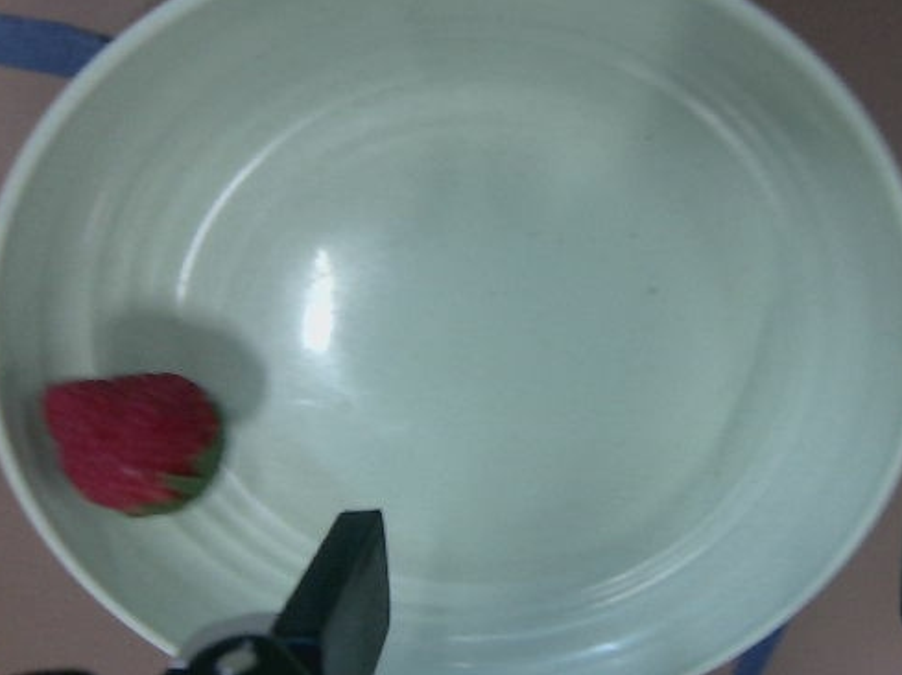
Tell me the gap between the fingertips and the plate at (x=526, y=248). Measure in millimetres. roughly 67 mm
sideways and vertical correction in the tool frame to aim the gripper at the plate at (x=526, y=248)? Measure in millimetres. 24 mm to the left, 47 mm up
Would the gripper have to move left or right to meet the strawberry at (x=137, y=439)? left
